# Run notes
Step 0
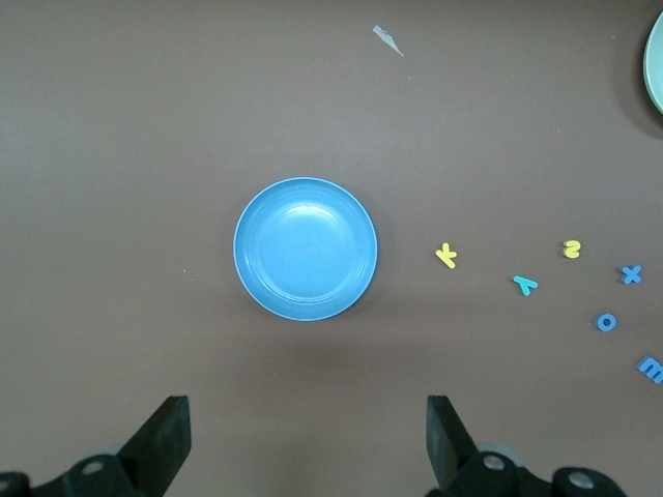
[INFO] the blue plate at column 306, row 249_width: 197mm
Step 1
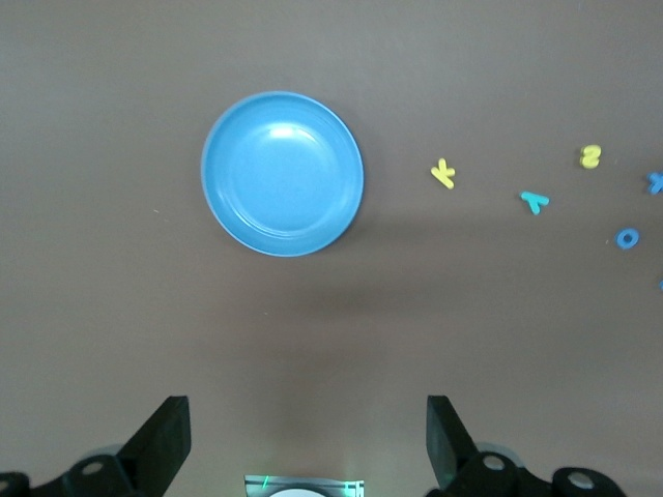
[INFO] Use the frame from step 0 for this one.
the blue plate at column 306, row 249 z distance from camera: 567mm
